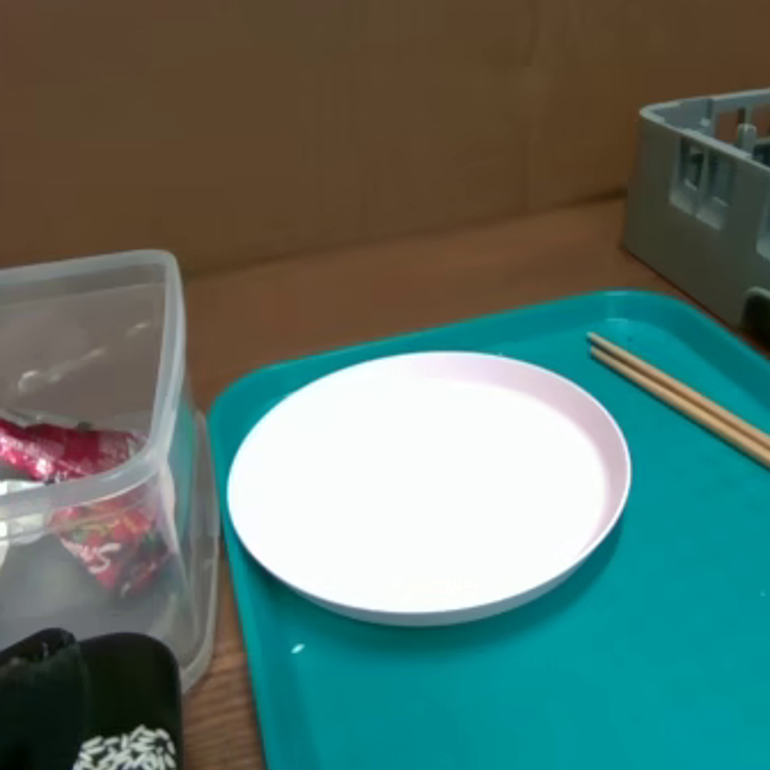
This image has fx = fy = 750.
(1) How far away is the plate at pixel <427, 489> from the hand's fingertips, in inches? Just the number.
Solution: 10
